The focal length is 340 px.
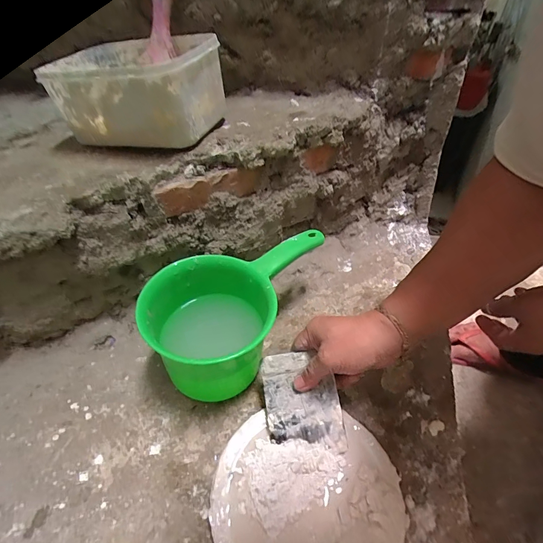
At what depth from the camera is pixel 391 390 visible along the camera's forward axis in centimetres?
41.3

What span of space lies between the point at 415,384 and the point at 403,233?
290 millimetres

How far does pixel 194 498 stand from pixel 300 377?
0.158 metres

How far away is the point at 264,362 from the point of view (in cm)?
38.3

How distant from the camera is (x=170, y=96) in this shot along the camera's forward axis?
351 mm

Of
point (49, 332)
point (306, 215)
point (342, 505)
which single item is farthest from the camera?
point (306, 215)

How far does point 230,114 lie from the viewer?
1.507ft

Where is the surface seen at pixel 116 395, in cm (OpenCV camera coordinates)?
(-18.9, 15.1, 41.3)

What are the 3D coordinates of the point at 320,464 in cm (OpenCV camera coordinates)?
(4.9, 19.5, 34.3)

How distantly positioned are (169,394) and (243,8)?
54.0cm

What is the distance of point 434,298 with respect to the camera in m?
0.314

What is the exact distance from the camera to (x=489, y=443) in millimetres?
587

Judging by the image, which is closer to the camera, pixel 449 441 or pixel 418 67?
pixel 449 441

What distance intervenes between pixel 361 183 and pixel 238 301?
0.931 ft

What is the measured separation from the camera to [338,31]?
455 millimetres

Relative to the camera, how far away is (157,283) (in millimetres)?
369

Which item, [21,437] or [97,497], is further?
[21,437]

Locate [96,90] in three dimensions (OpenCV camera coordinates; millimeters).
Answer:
(-187, -193, 360)

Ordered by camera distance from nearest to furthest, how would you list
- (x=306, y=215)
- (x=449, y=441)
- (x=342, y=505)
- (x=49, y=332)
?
1. (x=342, y=505)
2. (x=449, y=441)
3. (x=49, y=332)
4. (x=306, y=215)

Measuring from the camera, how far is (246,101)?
51.3 centimetres

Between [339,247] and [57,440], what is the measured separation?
473 millimetres

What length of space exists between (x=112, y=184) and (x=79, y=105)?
106 millimetres
